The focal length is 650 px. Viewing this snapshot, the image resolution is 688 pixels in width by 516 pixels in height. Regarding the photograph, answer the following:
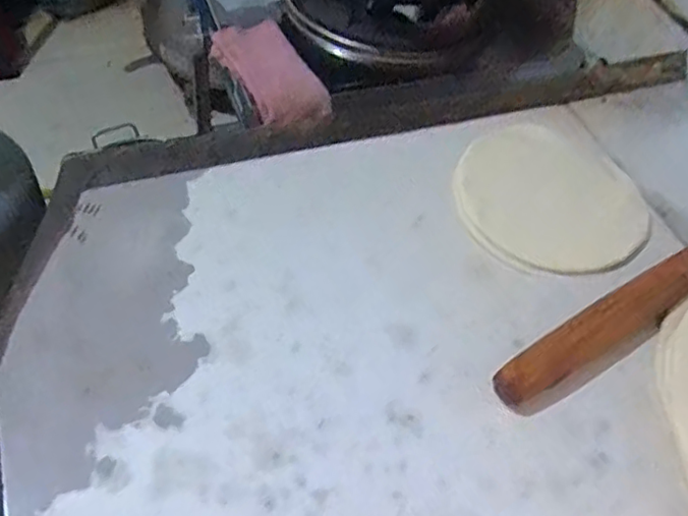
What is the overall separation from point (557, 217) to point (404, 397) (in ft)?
0.775

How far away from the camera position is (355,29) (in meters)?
0.953

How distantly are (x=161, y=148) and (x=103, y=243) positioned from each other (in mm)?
118

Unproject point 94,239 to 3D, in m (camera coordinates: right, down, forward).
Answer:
(-0.212, -0.015, 0.539)

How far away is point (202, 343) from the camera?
0.499 m

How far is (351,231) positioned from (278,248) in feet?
0.229

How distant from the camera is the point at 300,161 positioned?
24.48 inches

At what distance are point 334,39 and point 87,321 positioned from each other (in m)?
0.620

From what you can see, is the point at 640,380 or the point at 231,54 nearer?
the point at 640,380

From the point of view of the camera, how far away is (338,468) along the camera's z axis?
45.7 cm

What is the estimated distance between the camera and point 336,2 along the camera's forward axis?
94.3 centimetres

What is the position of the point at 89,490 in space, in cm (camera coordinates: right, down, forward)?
(-16.9, 15.4, 42.3)

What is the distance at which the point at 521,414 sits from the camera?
50.1 centimetres

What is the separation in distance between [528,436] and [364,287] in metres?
0.172

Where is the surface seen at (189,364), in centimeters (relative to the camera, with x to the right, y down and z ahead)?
(-11.6, 8.1, 48.7)

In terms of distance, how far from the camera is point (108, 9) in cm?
179.4

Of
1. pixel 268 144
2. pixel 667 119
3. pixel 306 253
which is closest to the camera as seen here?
pixel 306 253

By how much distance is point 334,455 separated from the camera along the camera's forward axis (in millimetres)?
463

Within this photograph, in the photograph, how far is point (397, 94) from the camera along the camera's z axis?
2.975 feet

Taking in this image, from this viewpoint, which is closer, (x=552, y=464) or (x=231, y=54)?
(x=552, y=464)

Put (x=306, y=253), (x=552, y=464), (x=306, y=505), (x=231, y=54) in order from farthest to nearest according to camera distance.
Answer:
1. (x=231, y=54)
2. (x=306, y=253)
3. (x=552, y=464)
4. (x=306, y=505)

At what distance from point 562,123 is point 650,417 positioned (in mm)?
308

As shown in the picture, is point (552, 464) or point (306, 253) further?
point (306, 253)
